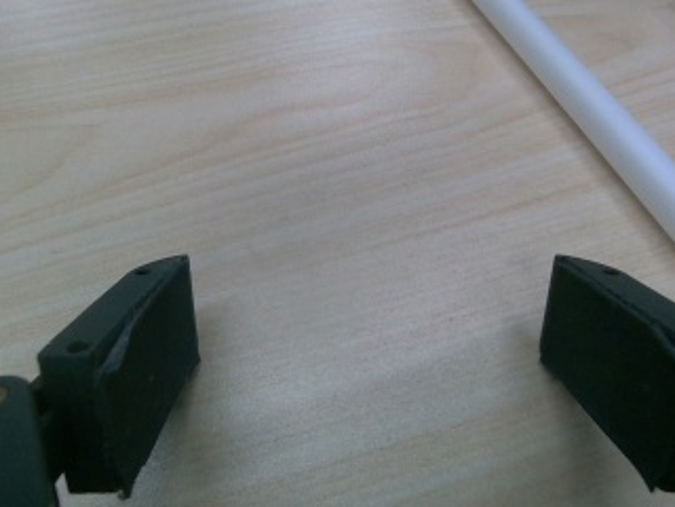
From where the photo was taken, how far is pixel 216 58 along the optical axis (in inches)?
6.03

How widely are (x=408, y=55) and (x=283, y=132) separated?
54mm

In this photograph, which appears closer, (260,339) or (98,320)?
(98,320)

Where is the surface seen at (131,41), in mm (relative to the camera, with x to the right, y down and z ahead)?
(-72, -74, 156)

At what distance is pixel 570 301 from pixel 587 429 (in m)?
0.03

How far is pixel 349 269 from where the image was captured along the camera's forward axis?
11.6 cm

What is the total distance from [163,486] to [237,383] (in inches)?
0.97

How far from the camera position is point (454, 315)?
111 millimetres

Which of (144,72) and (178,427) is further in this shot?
(144,72)

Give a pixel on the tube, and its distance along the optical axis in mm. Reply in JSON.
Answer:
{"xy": [638, 159], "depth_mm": 134}

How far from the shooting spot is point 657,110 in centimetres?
14.8

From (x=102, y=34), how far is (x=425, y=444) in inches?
6.53

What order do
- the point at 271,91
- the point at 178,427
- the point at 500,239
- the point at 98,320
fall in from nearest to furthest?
the point at 98,320 → the point at 178,427 → the point at 500,239 → the point at 271,91

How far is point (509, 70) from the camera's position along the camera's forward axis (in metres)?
0.15

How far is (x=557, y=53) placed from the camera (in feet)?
0.50

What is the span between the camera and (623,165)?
0.14m

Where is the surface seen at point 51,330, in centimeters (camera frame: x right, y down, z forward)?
(-6.8, 1.8, 10.6)

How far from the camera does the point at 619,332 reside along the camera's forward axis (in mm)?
74
